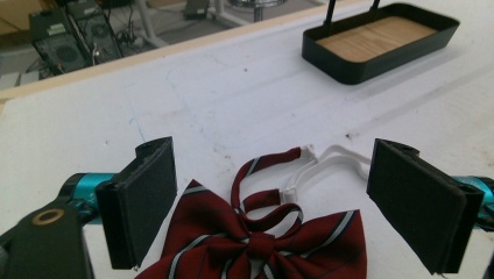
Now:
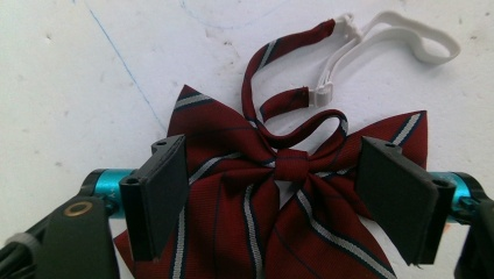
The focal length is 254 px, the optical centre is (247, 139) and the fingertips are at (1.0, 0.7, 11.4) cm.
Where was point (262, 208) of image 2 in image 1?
[236, 277]
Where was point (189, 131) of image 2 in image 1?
[188, 211]
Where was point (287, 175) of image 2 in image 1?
[257, 250]
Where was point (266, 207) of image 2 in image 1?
[239, 277]
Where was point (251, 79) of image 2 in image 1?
[240, 181]
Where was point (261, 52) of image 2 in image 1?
[249, 164]
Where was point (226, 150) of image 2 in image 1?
[214, 230]
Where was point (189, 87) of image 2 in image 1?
[195, 181]
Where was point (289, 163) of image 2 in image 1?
[259, 241]
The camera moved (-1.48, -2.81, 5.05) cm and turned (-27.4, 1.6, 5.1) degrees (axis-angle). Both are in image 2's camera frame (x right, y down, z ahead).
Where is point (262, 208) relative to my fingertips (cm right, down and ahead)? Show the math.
In image 1: (236, 277)
Lens distortion: small
Without the rotation = (236, 277) rotated by (27.4, -1.6, -5.1) degrees = (236, 145)
Shift in y = 145 − 208 = -63 px
Pixels from centre = 145 − 139 = 6 px
Depth = (focal length × move down − pixels from centre × move ahead) ÷ shift = (254 × (-2.81) − 6 × 5.05) ÷ (-63) = (-713.74 − 30.3) ÷ (-63) = -744.04 ÷ (-63) = 11.8 cm
Right of the camera = (x − centre x) × depth ÷ focal length = (262 − 247) × 11.8 ÷ 254 = 0.7 cm
Down from the camera = (y − centre y) × depth ÷ focal length = (208 − 139) × 11.8 ÷ 254 = 3.2 cm
Offset = (right, down, depth) − fingertips = (0.7, 3.2, 11.8) − (1.0, 0.7, 11.4) = (-0.3, 2.5, 0.4) cm
If I closed now, would that point be between the fingertips? no
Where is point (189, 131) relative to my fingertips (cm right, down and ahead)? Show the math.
In image 1: (188, 211)
Lens distortion: small
Without the rotation = (188, 211) rotated by (27.4, -1.6, -5.1) degrees = (183, 92)
Shift in y = 92 − 131 = -39 px
Pixels from centre = 92 − 139 = -47 px
Depth = (focal length × move down − pixels from centre × move ahead) ÷ shift = (254 × (-2.81) − (-47) × 5.05) ÷ (-39) = (-713.74 − (-237.35)) ÷ (-39) = -476.39 ÷ (-39) = 12.2 cm
Right of the camera = (x − centre x) × depth ÷ focal length = (189 − 247) × 12.2 ÷ 254 = -2.8 cm
Down from the camera = (y − centre y) × depth ÷ focal length = (131 − 139) × 12.2 ÷ 254 = -0.4 cm
Offset = (right, down, depth) − fingertips = (-2.8, -0.4, 12.2) − (1.0, 0.7, 11.4) = (-3.8, -1.1, 0.8) cm
If I closed now, would that point be between the fingertips? maybe
